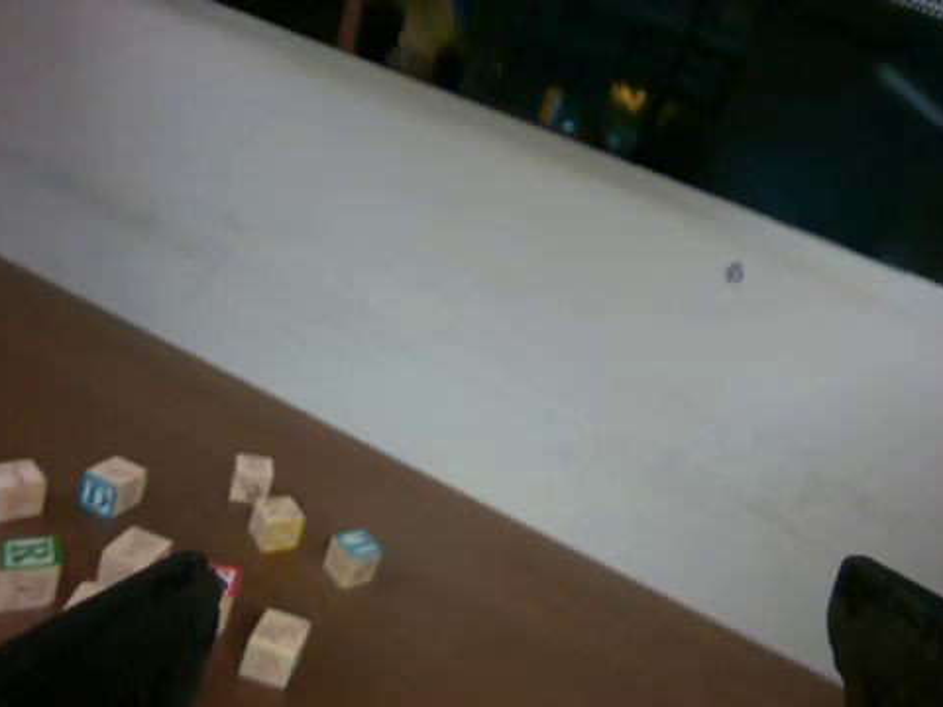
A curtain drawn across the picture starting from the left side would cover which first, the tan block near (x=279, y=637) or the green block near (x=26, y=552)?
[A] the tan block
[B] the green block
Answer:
[B]
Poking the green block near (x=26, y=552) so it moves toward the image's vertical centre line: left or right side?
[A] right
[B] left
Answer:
[B]
